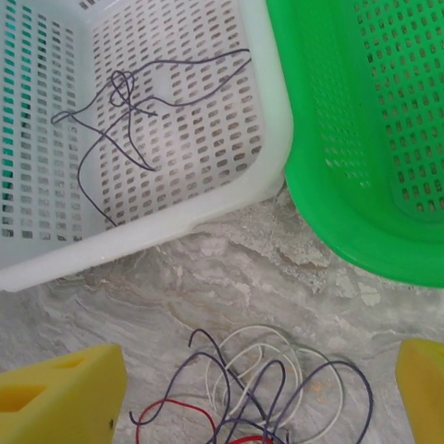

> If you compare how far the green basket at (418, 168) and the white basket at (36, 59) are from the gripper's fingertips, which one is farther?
The white basket.
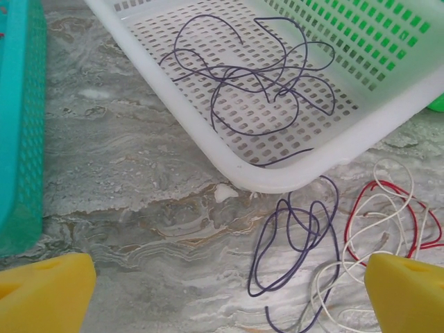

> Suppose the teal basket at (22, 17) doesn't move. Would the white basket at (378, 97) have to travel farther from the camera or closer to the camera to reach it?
Closer.
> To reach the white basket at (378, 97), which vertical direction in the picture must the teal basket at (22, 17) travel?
Down.
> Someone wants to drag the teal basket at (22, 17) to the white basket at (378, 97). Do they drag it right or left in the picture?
Right.
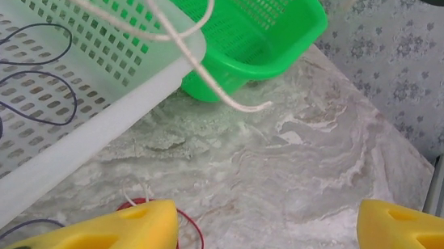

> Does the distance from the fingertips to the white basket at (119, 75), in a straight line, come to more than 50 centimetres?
No.
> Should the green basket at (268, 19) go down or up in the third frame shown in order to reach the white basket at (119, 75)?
Down.
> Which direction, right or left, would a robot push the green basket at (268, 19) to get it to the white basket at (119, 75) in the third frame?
Left.
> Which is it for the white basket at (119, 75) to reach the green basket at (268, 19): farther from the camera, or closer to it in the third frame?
Farther.
